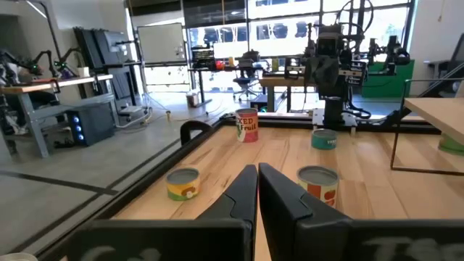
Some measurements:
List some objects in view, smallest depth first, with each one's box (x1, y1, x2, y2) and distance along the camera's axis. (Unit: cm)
1. red fruit can: [297, 166, 339, 207]; 35.8 cm
2. yellow can: [167, 168, 200, 201]; 42.0 cm
3. teal can: [312, 129, 337, 150]; 58.8 cm
4. red fruit can: [236, 108, 258, 143]; 65.7 cm
5. black computer tower: [250, 94, 268, 112]; 274.5 cm
6. black computer tower: [67, 104, 115, 146]; 308.9 cm
7. office chair: [233, 62, 258, 102]; 404.8 cm
8. whiteboard: [138, 23, 186, 64]; 439.2 cm

